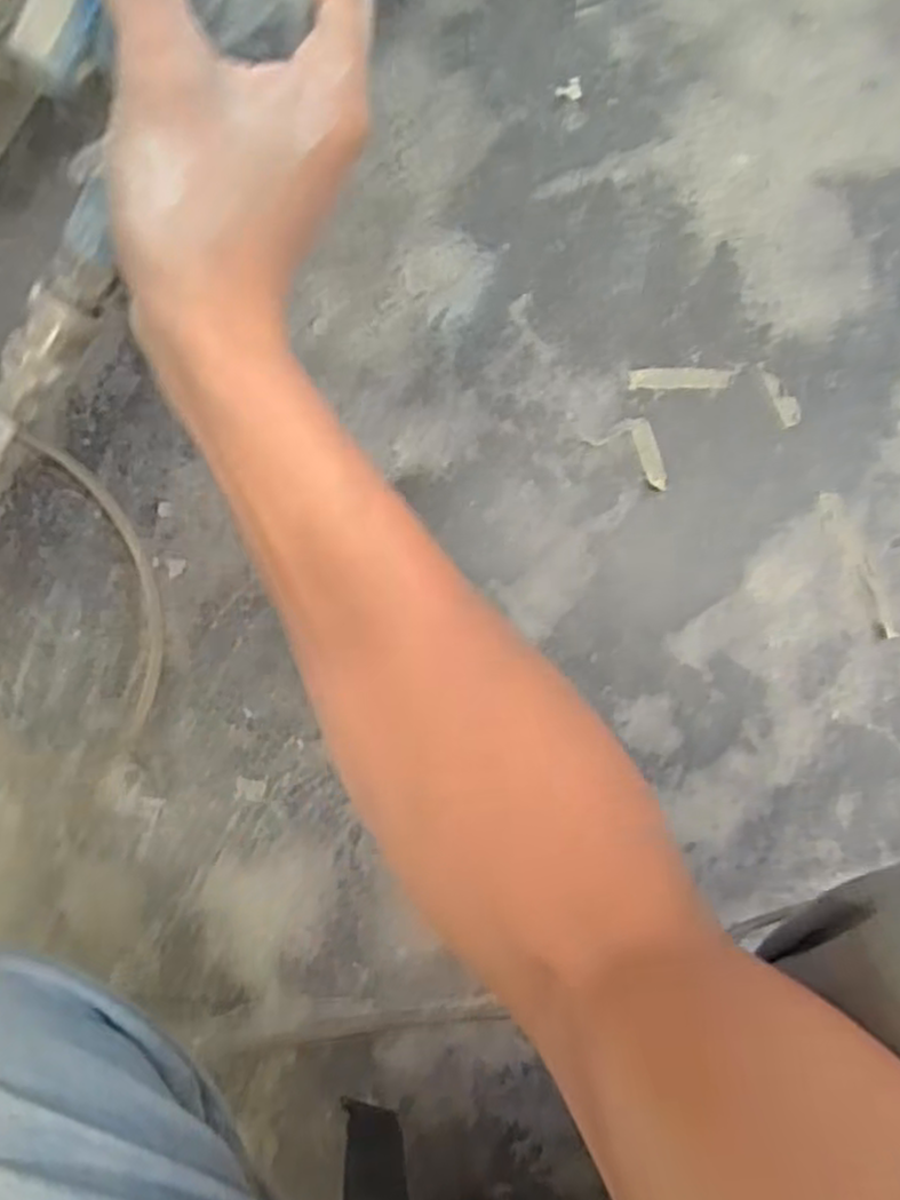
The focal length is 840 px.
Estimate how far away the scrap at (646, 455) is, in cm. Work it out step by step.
Edges: (635, 418), (661, 492)
Physical size ≈ 5.6 cm
Apparent size = √((661 - 635)² + (492 - 418)²) = 78 px
Distance from the camera = focal length × physical size / apparent size = 840 × 5.6 / 78 = 60.3 cm
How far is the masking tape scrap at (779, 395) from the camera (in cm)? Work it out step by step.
Edges: (763, 367), (792, 428)
Physical size ≈ 4.8 cm
Apparent size = √((792 - 763)² + (428 - 367)²) = 68 px
Distance from the camera = focal length × physical size / apparent size = 840 × 4.8 / 68 = 59.3 cm
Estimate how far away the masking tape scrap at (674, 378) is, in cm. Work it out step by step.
Edges: (627, 381), (733, 378)
Physical size ≈ 7.6 cm
Apparent size = √((733 - 627)² + (381 - 378)²) = 106 px
Distance from the camera = focal length × physical size / apparent size = 840 × 7.6 / 106 = 60.2 cm
